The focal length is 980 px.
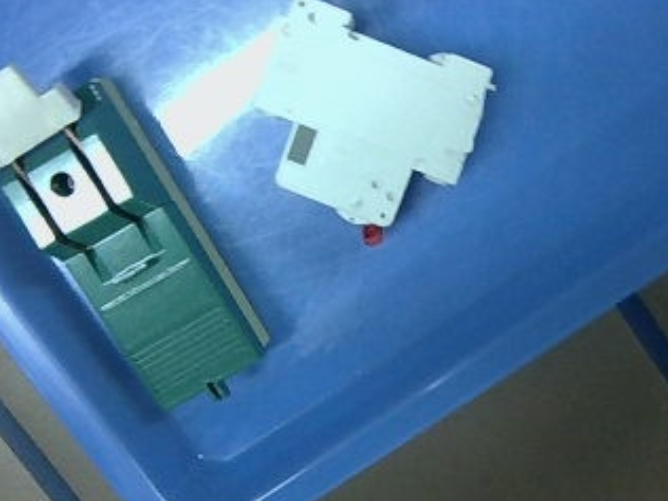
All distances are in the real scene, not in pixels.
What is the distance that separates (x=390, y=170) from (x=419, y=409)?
0.084m

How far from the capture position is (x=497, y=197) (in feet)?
1.155

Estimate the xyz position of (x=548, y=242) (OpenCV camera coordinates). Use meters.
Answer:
(0.078, -0.003, 0.352)

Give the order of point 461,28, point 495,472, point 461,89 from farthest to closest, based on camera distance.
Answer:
1. point 495,472
2. point 461,28
3. point 461,89

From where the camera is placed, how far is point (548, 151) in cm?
34.9

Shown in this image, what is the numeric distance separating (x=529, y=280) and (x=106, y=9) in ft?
0.581

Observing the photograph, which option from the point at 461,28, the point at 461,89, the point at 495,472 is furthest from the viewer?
the point at 495,472

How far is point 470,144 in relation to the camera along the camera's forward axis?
0.319m

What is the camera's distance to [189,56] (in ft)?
1.144

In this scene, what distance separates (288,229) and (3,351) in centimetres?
12.2

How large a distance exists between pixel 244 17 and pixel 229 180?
2.27 inches

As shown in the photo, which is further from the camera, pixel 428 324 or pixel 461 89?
pixel 428 324

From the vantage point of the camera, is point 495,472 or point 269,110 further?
point 495,472

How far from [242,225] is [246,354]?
48mm

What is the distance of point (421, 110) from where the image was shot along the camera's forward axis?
32.0 centimetres

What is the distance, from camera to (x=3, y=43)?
0.351m

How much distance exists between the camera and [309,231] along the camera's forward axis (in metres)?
0.359

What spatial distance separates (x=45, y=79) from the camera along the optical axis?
353mm

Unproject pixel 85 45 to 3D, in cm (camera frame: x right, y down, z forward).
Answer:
(-8.7, -7.2, 35.0)

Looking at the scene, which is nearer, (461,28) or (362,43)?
(362,43)

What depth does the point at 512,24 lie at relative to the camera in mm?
342

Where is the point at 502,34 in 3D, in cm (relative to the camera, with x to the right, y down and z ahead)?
(5.9, -7.6, 34.3)

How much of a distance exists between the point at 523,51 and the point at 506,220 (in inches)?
2.39
